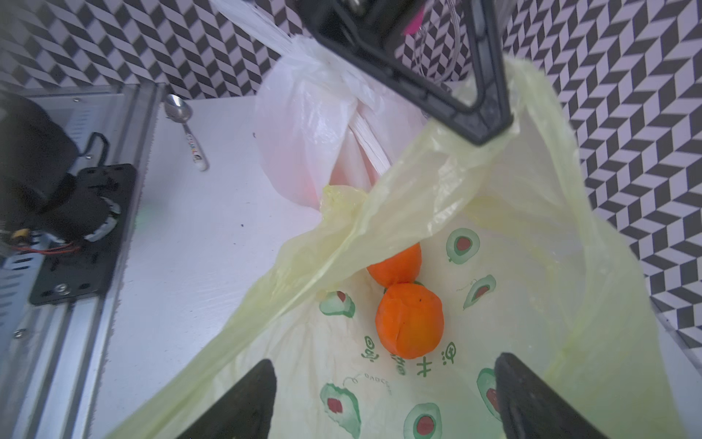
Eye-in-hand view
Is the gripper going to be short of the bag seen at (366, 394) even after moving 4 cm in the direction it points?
Yes.
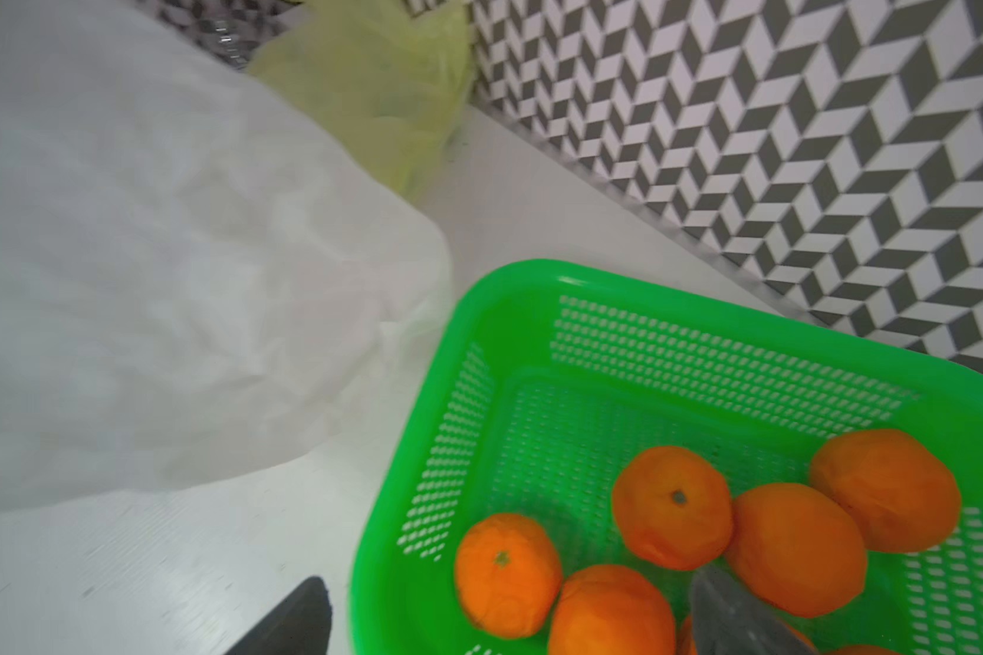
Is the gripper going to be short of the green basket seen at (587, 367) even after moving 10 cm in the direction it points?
Yes.
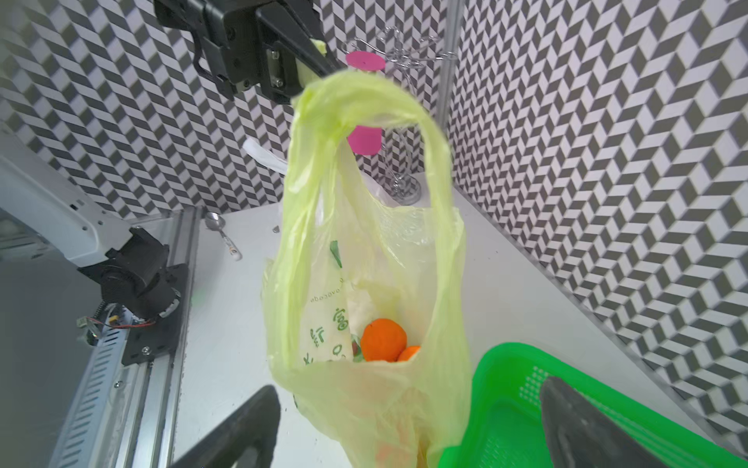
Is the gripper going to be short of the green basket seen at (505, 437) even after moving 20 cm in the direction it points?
No.
